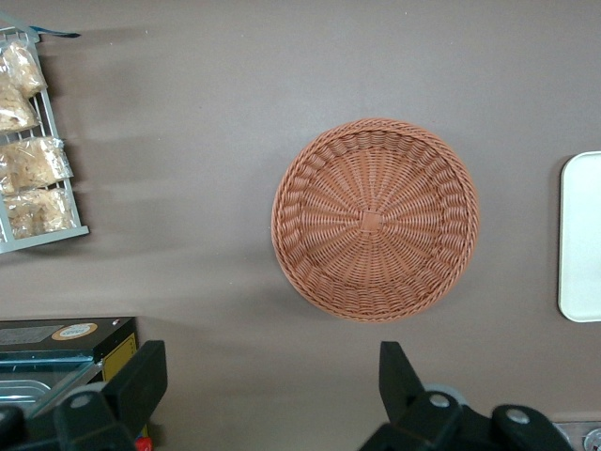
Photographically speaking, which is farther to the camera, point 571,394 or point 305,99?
point 571,394

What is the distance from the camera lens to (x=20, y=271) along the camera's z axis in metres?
0.61

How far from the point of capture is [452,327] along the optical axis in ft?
1.94

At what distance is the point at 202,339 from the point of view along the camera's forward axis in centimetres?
61.5

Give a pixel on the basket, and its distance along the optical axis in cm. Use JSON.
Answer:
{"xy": [376, 218], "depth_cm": 55.9}

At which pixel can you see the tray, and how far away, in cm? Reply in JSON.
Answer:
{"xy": [582, 235], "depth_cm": 55.9}

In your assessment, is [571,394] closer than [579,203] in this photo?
No

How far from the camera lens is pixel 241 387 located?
62.5 cm

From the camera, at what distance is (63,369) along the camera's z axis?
49.0cm

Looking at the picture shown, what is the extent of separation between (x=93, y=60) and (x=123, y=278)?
345 mm

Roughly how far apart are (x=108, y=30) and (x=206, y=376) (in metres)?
0.57

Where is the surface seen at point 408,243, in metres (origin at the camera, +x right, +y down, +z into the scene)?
(0.162, 0.021, 0.563)

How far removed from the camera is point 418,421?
3.76 inches

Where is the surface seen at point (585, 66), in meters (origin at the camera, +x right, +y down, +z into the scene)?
(0.409, -0.238, 0.526)

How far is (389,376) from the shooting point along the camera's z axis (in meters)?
0.13

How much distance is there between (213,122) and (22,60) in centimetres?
27.8

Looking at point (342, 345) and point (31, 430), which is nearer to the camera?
point (31, 430)

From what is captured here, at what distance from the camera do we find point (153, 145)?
1.872ft

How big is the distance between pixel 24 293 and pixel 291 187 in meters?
0.49
